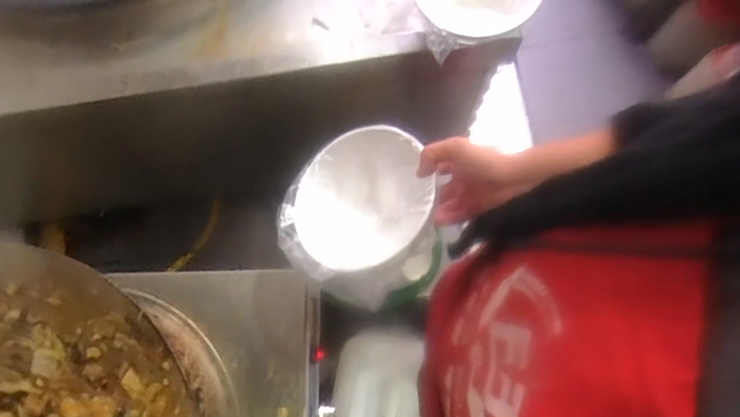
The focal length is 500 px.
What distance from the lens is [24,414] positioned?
0.540 metres

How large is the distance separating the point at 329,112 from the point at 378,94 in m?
0.085

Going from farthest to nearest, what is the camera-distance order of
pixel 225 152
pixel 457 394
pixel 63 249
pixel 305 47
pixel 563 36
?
pixel 563 36 > pixel 63 249 > pixel 225 152 > pixel 305 47 > pixel 457 394

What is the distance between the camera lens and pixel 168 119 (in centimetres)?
81.0

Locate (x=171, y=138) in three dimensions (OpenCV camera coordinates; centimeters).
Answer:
(-35.0, -12.4, 88.9)

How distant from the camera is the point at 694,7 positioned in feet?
4.751

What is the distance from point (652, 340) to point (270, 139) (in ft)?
2.416

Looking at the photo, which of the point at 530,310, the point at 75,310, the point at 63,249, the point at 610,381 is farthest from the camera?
the point at 63,249

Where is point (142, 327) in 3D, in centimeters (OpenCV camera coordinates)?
(-25.6, 13.4, 56.8)

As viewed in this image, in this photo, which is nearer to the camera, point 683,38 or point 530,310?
point 530,310

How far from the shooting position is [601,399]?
241mm

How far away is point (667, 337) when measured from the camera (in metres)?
0.222

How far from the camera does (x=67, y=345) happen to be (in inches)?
21.94

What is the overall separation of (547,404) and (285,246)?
13.88 inches

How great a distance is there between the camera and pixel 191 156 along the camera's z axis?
971 millimetres

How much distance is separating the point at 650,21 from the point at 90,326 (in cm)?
165.1

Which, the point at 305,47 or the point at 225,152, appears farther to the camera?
the point at 225,152

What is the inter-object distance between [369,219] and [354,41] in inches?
12.15

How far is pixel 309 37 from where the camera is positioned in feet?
2.561

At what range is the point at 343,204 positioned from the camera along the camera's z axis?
62.2cm

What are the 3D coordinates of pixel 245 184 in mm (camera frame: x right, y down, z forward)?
(-271, -52, 1098)

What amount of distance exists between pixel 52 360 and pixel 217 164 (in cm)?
51.8

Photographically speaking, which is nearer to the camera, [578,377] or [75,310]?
[578,377]
